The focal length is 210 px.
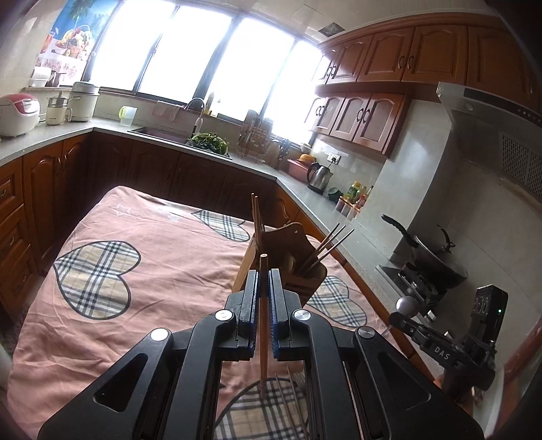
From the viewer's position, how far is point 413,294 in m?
0.608

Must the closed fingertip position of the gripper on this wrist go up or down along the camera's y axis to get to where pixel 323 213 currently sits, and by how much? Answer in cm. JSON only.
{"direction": "up", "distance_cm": 8.3}

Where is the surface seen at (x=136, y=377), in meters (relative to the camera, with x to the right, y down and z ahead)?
(-0.043, 0.054, 0.048)

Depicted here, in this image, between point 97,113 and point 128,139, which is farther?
point 97,113

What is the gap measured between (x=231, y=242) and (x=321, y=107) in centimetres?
164.6

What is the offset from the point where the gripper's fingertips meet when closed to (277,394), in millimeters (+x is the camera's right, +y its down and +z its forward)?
(26, 231, 109)

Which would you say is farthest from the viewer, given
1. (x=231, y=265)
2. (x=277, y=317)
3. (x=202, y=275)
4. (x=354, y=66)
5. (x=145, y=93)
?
(x=145, y=93)

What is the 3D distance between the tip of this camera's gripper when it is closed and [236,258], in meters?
0.406

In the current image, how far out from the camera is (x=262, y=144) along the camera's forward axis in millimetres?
1748

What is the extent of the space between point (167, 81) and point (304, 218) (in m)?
1.841

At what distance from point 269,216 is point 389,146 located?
0.918m

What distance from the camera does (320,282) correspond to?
0.375 meters

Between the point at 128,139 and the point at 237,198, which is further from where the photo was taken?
the point at 237,198

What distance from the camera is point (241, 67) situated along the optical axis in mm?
1677

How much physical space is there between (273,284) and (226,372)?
249mm

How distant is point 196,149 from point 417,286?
1490 mm

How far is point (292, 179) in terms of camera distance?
1.718 m

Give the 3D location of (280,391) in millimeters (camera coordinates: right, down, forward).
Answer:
(32, 265, 247)

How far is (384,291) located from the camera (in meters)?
0.558

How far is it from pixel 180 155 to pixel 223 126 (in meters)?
0.663

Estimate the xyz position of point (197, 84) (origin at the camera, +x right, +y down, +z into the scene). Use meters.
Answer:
(-0.611, -1.345, 1.651)

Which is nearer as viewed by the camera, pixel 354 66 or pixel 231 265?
pixel 231 265

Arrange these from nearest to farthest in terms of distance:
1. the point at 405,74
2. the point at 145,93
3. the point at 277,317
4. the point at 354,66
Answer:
the point at 277,317 < the point at 405,74 < the point at 354,66 < the point at 145,93

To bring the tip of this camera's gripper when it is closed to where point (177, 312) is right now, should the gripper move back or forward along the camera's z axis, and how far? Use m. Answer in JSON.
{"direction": "forward", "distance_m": 0.181}

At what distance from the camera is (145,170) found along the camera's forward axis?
124.5 centimetres

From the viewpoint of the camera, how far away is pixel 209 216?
676 millimetres

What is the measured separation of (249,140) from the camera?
1.695 meters
